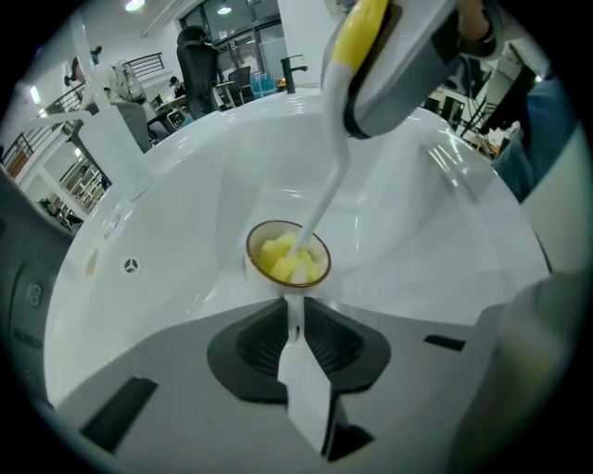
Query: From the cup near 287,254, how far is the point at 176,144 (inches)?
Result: 10.6 inches
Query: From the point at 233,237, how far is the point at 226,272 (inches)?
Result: 2.5 inches
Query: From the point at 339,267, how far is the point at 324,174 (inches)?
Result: 6.4 inches
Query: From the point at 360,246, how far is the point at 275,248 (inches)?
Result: 5.8 inches
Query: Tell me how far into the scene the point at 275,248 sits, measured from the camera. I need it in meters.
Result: 0.128 meters
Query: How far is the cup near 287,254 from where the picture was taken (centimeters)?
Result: 12.5 centimeters
